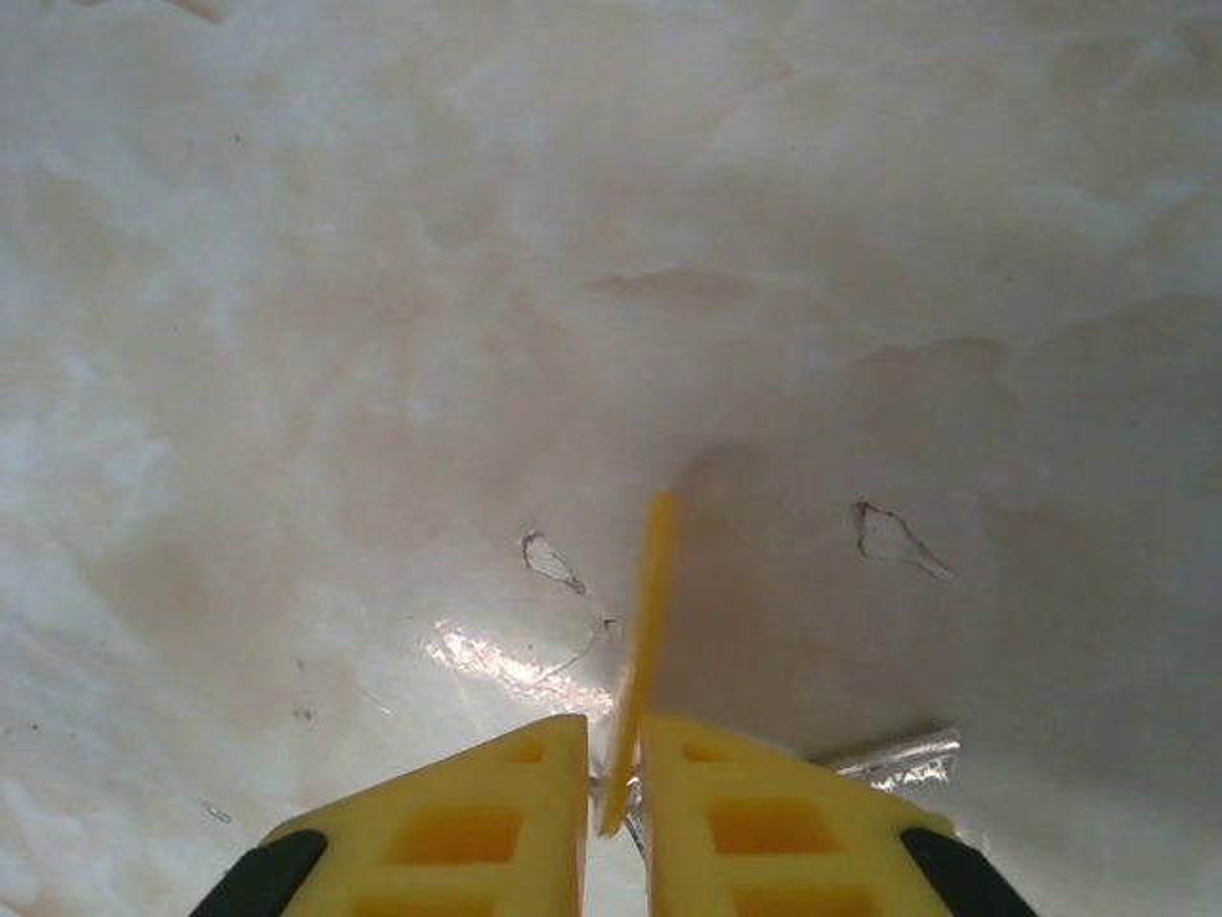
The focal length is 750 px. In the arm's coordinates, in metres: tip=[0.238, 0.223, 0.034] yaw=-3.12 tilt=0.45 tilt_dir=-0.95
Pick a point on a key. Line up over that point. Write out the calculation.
Key: at (652, 608)
Going straight down, the gripper lands at: (657, 677)
Gap right in the picture ≈ -0.001 m
Gap up in the picture ≈ 0.011 m
Picture right, in the arm's axes = (cos(yaw), sin(yaw)) = (cos(-3.12), sin(-3.12)) = (-1.000, -0.022)
Picture up, in the arm's axes = (-sin(yaw), cos(yaw)) = (0.022, -1.000)
Move = gap right × picture right + gap up × picture up = -0.001 × (-1.000, -0.022) + 0.011 × (0.022, -1.000) = (0.001, -0.011) m
Goal = tip + move = (0.238, 0.223) + (0.001, -0.011) = (0.239, 0.212) m
Length of the move = √(0.001² + (-0.011)²) = 0.011 m
Lined up before the move (within 0.02 m)? 0.011 < 0.02, so yes
